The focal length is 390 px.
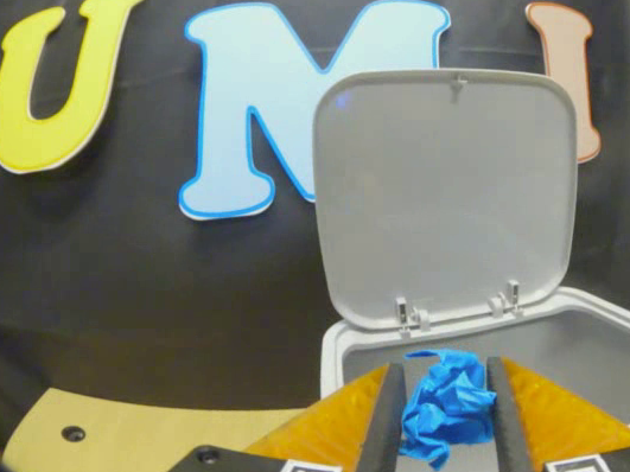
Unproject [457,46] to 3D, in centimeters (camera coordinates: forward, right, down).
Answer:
(50.5, 20.9, -34.5)

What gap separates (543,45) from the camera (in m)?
0.51

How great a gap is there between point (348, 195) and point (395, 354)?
14.4 cm

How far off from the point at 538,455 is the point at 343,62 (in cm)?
54.8

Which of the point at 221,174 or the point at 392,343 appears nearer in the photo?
the point at 392,343

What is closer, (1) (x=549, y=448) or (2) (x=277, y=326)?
(1) (x=549, y=448)

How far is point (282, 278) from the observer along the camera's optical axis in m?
0.55

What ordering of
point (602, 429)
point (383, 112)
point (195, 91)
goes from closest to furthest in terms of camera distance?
point (602, 429) < point (383, 112) < point (195, 91)

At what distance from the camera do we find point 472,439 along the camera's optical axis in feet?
0.37

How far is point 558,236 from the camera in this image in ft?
0.92

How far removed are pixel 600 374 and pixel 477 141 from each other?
23.8 cm

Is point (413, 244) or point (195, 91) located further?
point (195, 91)

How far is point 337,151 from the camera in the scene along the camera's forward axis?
0.26 meters

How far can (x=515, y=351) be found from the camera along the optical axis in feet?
0.94

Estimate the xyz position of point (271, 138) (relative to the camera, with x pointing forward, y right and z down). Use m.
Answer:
(0.507, -0.066, -0.148)

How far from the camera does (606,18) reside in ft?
1.64

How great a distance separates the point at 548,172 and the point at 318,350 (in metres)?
0.45

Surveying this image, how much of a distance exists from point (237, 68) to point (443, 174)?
377 millimetres

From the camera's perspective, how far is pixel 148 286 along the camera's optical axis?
21.85 inches

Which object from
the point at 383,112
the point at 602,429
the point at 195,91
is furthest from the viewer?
the point at 195,91

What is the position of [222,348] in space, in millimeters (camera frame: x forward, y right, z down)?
(576, -158, 200)

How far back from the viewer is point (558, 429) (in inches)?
2.99

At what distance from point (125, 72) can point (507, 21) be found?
652 millimetres
